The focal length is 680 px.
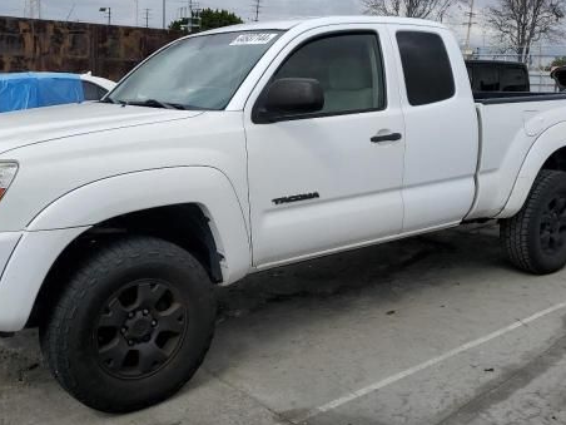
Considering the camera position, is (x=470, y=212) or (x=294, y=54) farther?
(x=470, y=212)

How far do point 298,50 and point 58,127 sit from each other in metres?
1.45

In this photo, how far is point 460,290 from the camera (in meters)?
5.24

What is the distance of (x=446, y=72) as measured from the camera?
4.63 meters

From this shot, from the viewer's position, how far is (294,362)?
12.8 feet

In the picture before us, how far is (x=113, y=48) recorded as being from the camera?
65.3ft

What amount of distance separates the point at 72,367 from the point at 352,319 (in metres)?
2.16

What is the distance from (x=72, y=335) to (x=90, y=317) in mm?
109

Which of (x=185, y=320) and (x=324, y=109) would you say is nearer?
(x=185, y=320)

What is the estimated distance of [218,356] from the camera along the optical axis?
13.1ft

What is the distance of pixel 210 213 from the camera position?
11.0 ft

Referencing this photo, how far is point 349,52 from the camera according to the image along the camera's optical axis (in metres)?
4.19

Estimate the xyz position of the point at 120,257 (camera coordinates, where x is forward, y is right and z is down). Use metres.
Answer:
(3.07, -0.74, 0.21)

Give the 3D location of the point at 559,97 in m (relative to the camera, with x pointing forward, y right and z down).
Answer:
(5.44, 2.16, -0.90)

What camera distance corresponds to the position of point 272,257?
146 inches

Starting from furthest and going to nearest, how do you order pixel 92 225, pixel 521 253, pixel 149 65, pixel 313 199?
1. pixel 521 253
2. pixel 149 65
3. pixel 313 199
4. pixel 92 225

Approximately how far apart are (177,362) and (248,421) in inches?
17.6

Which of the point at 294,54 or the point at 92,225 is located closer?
the point at 92,225

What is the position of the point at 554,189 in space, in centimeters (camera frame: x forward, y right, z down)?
(538, 209, -17)

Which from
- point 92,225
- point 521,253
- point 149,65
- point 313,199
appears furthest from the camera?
point 521,253

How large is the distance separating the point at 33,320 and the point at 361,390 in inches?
66.3

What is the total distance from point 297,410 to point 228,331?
1134 millimetres

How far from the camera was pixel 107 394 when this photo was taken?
311cm
